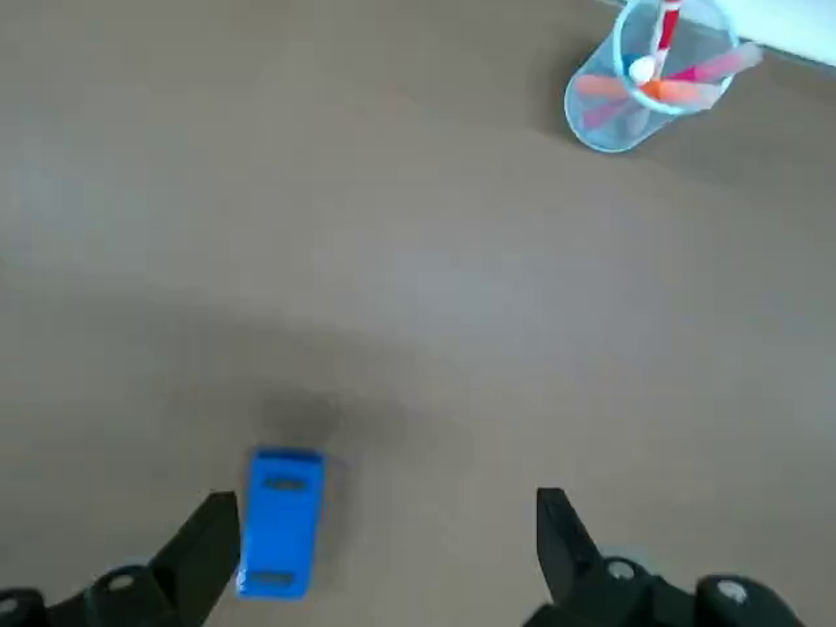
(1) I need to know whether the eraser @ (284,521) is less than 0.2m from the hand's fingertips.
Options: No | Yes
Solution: No
